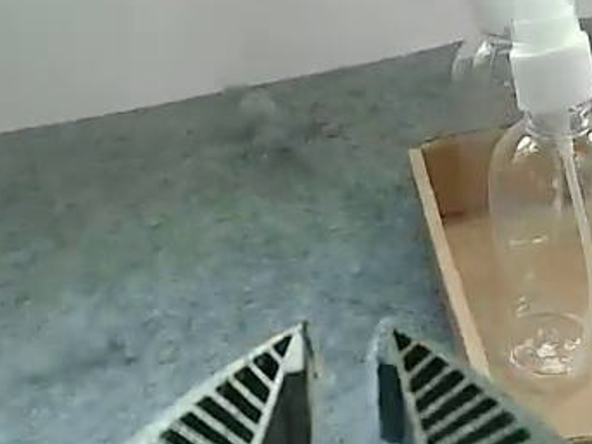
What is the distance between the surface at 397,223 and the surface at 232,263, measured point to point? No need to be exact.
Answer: 8 cm
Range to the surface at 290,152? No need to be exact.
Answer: 41 cm
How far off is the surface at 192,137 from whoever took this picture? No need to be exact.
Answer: 44 cm
